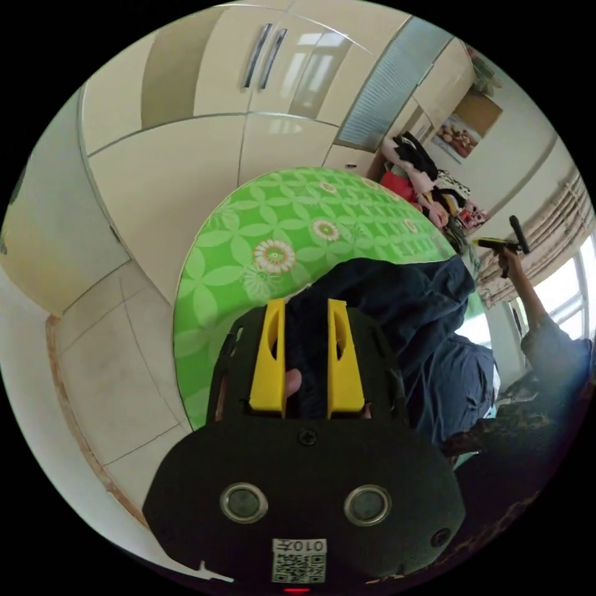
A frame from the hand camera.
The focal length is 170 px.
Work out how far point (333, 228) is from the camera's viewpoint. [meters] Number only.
0.431

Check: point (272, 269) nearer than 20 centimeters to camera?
No.

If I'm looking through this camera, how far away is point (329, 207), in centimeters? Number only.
47.1

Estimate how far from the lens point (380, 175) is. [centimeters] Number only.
135.6

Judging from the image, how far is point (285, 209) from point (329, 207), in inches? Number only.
5.9

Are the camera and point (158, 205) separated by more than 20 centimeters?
Yes.

